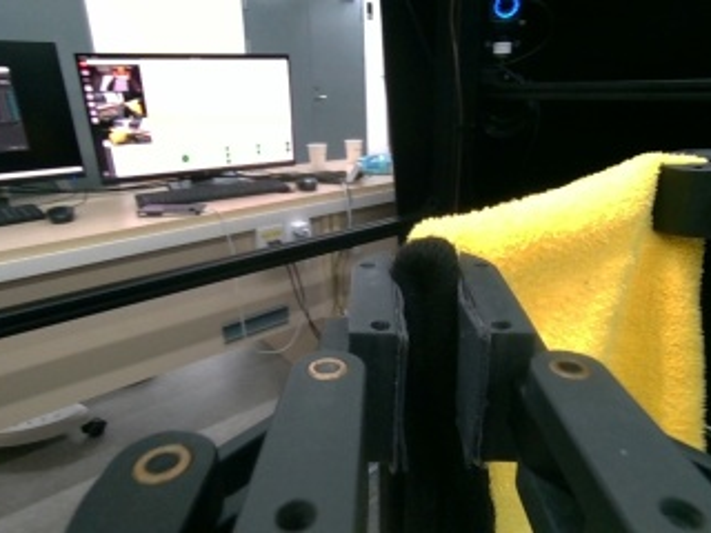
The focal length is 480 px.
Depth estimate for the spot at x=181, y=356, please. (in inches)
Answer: roughly 52.7 in
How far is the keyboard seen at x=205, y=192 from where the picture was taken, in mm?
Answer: roughly 1454 mm
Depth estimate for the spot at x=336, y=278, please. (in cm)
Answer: roughly 156.0 cm
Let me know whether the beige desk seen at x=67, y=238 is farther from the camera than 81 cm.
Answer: yes
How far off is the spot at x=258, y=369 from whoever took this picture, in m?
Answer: roughly 1.916 m
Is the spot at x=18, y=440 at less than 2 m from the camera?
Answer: yes
